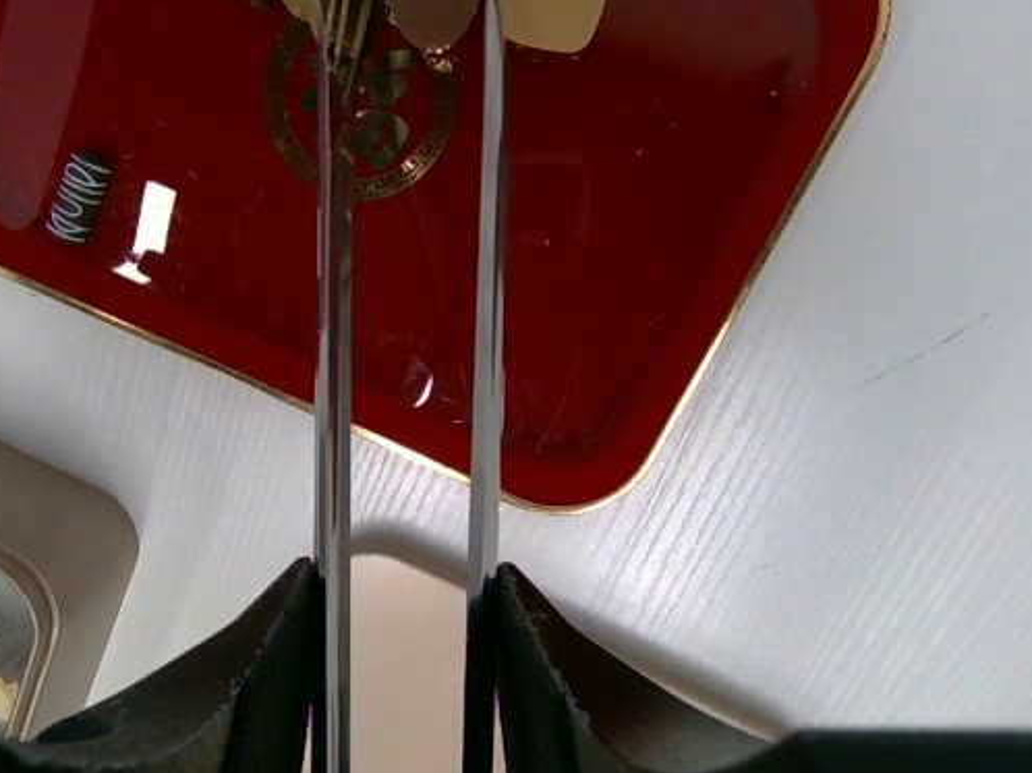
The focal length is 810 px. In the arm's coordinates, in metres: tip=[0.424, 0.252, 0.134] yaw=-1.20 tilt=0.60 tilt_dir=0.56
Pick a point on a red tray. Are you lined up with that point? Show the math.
Red tray: at (668, 146)
Where the gripper would land, going straight down: (455, 441)
Gap right in the image ≈ 0.057 m
Gap up in the image ≈ 0.084 m
Image right, in the arm's axes = (cos(yaw), sin(yaw)) = (cos(-1.20), sin(-1.20)) = (0.362, -0.932)
Image up, in the arm's axes = (-sin(yaw), cos(yaw)) = (0.932, 0.362)
Move = gap right × image right + gap up × image up = 0.057 × (0.362, -0.932) + 0.084 × (0.932, 0.362) = (0.099, -0.023) m
New position = tip + move = (0.424, 0.252) + (0.099, -0.023) = (0.523, 0.229) m
Length of the move = √(0.099² + (-0.023)²) = 0.102 m
Lined up (within 0.02 m)? 0.102 ≥ 0.02, so no
